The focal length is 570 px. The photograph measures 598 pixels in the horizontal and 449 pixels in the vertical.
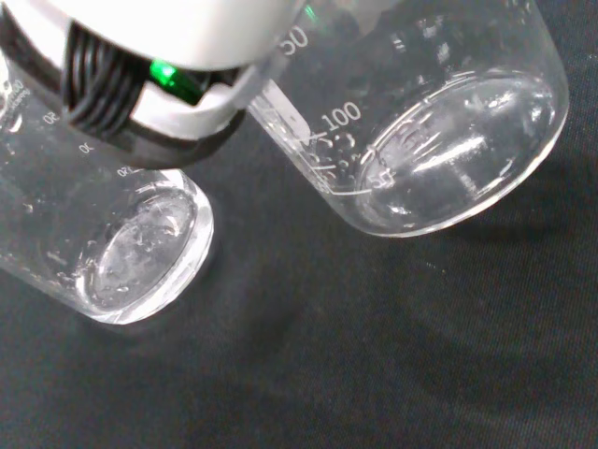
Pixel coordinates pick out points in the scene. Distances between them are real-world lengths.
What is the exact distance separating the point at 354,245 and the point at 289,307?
1.10 inches

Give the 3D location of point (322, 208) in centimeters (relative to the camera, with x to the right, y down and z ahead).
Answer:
(0.7, -0.6, 19.4)

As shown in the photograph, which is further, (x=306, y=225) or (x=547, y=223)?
(x=306, y=225)

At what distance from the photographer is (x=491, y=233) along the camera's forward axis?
157mm

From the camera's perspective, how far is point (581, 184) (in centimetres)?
15.2

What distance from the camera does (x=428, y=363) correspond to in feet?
0.473

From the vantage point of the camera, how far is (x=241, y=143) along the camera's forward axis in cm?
23.8

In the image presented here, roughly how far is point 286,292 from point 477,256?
0.060 meters

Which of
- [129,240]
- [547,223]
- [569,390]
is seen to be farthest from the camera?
[129,240]

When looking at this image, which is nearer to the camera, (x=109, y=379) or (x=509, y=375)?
(x=509, y=375)

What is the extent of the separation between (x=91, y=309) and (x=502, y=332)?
14.2cm

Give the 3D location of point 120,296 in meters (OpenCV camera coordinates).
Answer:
(-0.066, 0.026, 0.209)

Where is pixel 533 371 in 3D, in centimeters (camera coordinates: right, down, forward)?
(5.3, 3.3, 13.1)

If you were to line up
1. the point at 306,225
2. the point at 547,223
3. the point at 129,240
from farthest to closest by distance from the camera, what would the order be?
the point at 129,240, the point at 306,225, the point at 547,223

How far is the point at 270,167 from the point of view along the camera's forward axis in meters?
0.220

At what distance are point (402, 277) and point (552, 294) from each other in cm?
4.0

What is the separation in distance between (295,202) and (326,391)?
0.072 m

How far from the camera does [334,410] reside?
0.149m

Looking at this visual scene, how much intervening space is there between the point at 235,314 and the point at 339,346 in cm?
4.1

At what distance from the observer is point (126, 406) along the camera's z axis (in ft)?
0.609

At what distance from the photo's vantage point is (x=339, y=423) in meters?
0.147

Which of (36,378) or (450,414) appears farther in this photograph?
(36,378)

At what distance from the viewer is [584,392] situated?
4.88 inches
